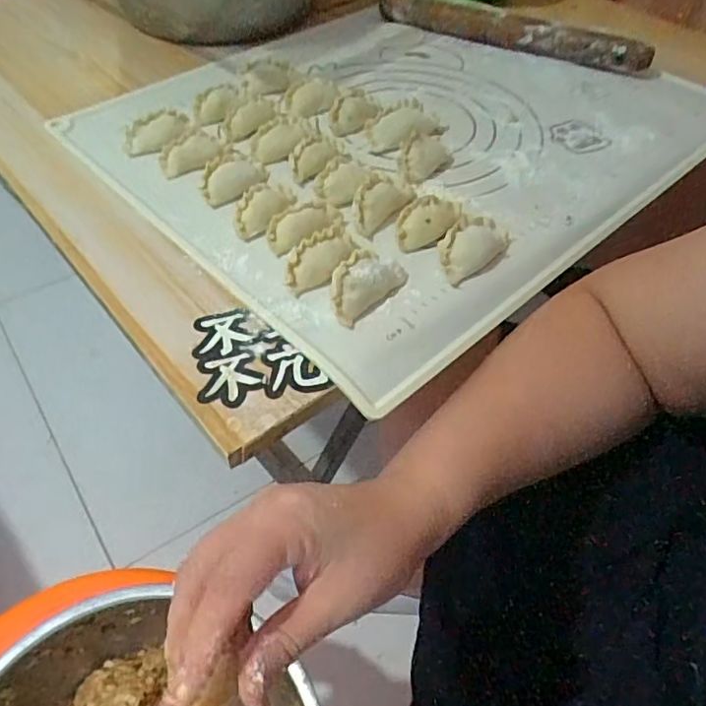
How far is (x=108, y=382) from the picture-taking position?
2.611 ft

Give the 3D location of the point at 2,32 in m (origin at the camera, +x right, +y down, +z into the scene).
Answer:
(-0.363, -0.331, 0.610)

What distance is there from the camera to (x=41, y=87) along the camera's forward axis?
0.542 meters

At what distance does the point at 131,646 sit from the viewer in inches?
16.86

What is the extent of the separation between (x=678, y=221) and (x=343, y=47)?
36.6 cm

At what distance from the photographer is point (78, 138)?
19.15 inches

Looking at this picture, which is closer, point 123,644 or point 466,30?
point 123,644

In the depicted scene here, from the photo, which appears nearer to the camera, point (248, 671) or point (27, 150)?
point (248, 671)

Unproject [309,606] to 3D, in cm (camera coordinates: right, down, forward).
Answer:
(-1.8, 10.6, 24.7)

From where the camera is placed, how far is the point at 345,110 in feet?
1.631

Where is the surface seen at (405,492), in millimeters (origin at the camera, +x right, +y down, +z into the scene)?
(25, 68, 287)

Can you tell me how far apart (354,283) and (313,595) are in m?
0.182

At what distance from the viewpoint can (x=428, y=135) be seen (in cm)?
48.1

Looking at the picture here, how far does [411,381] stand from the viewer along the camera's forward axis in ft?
1.126

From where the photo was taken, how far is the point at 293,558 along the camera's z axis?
0.787 feet

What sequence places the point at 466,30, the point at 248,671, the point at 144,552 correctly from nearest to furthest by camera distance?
1. the point at 248,671
2. the point at 466,30
3. the point at 144,552

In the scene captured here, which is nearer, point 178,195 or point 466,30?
point 178,195

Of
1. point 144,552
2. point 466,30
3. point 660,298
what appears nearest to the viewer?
point 660,298

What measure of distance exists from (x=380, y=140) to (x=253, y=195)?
131 mm

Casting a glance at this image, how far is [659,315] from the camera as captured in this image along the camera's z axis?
35.8 centimetres

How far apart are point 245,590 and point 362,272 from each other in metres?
0.201

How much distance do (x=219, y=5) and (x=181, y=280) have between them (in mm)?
430

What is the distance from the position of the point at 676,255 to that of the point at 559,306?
71 millimetres
